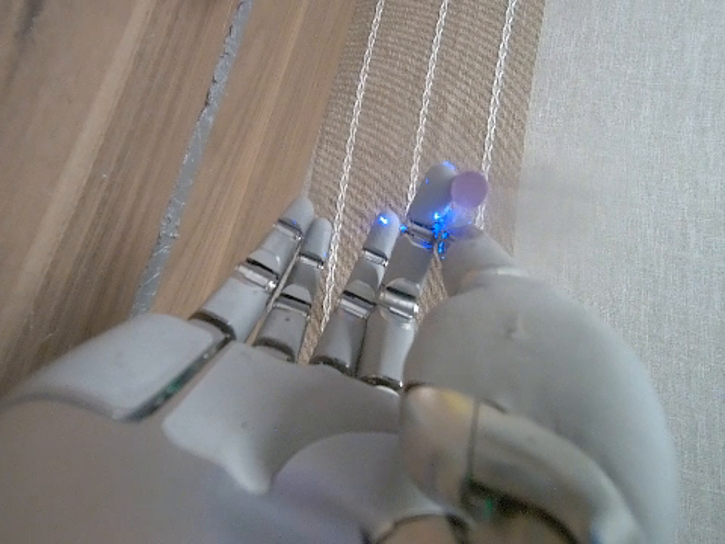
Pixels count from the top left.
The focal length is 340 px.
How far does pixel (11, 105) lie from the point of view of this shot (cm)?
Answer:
14.4
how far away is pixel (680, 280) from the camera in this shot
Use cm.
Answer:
46.5
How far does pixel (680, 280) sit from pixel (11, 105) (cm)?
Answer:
66.6
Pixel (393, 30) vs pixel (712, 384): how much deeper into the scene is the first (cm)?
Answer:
14.5
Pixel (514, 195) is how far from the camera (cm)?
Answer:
52.4
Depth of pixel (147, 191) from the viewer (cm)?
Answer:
22.5
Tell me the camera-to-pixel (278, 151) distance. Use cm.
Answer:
42.0
